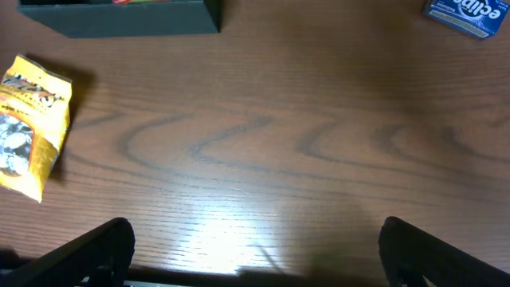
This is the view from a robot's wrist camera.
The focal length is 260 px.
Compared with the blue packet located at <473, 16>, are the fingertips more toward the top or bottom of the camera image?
bottom
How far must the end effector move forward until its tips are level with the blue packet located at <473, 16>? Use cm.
24.6cm
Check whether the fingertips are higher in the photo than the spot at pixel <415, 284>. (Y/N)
Y
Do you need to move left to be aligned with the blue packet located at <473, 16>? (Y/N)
N
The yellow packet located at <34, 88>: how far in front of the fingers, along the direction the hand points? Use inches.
9.3in
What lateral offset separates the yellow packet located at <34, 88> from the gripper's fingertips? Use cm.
26.6cm to the left
